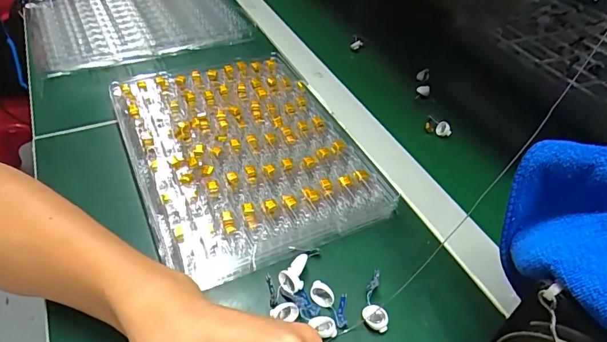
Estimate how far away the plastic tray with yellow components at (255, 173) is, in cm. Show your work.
Edges: (161, 261), (393, 189)
True span ≈ 23.0 cm
Apparent span = √((393 - 161)² + (261 - 189)²) = 243 px
Focal length ≈ 430 px
Distance from the camera = focal length · true span / apparent span = 430 · 23.0 / 243 = 40.7 cm
